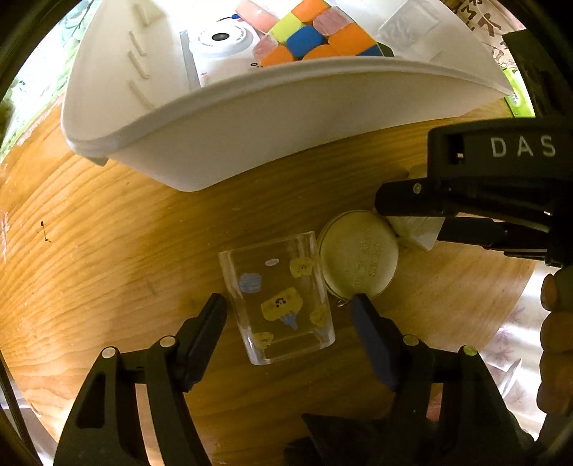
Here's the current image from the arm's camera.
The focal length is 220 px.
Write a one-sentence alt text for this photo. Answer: Black gripper fingers reach around a small clear patterned case on a wooden table, beside a round metallic disc and a white bin holding colourful blocks.
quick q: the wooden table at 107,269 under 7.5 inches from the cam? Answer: Yes
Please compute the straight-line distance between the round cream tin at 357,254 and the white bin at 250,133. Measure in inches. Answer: 3 inches
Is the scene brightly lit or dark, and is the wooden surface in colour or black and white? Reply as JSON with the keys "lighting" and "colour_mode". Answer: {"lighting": "bright", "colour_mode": "colour"}
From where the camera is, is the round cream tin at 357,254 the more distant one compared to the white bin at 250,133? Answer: Yes
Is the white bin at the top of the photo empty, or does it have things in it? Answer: It has things in it, including some colourful blocks.
